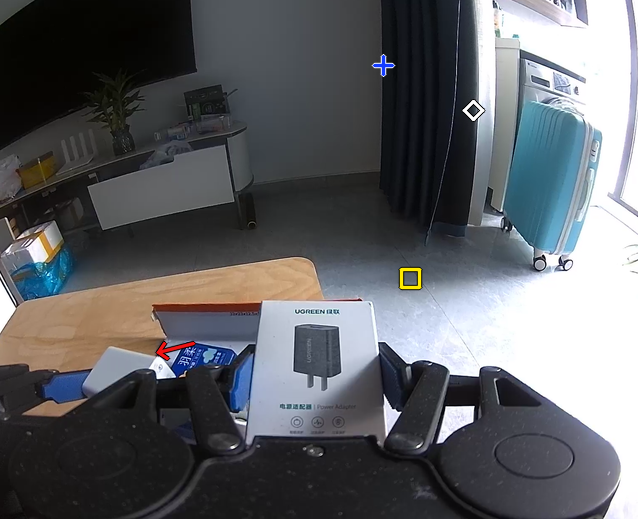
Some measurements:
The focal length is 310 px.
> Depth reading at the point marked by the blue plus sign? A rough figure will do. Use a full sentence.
From where the picture was taken, the point marked by the blue plus sign is about 125 centimetres away.
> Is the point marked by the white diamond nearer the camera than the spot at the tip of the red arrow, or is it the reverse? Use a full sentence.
Of the two, the point marked by the white diamond and the spot at the tip of the red arrow, the one nearest the camera is the spot at the tip of the red arrow.
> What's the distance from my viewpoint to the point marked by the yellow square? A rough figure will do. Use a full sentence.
From the lens, the point marked by the yellow square is about 102 centimetres away.
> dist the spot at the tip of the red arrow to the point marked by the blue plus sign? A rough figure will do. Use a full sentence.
Between the spot at the tip of the red arrow and the point marked by the blue plus sign, the distance is 146 centimetres.
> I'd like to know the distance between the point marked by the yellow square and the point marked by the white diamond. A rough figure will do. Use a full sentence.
The vector from the point marked by the yellow square to the point marked by the white diamond has a length of 65 centimetres.
